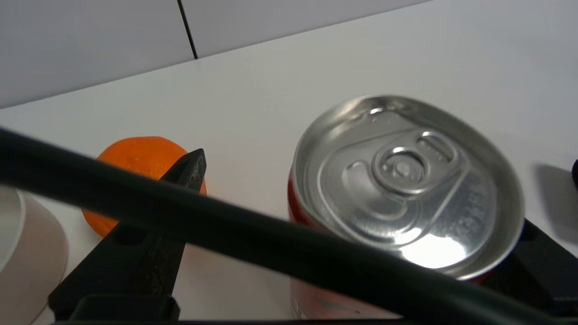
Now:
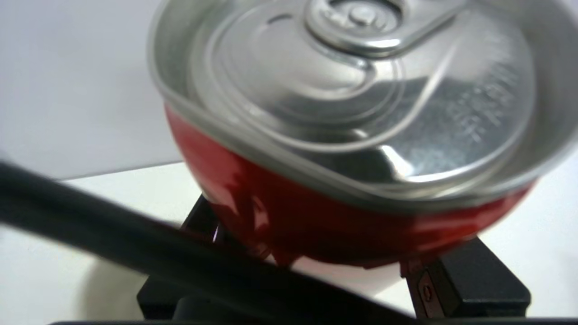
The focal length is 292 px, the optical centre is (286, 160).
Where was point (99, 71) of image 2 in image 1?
out of view
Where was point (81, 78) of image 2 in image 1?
out of view
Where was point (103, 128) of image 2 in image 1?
out of view
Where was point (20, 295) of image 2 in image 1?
out of view
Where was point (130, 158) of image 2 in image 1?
out of view
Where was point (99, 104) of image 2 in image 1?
out of view
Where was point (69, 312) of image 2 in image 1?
out of view
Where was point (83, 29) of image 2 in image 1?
out of view
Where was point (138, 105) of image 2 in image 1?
out of view
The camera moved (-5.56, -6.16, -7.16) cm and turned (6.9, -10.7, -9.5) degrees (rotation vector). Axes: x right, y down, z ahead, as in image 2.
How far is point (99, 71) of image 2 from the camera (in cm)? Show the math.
In image 1: out of view, so can't triangulate
Estimated depth ≈ 32.1 cm
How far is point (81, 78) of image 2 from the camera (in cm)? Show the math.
In image 1: out of view, so can't triangulate
Estimated depth ≈ 32.4 cm
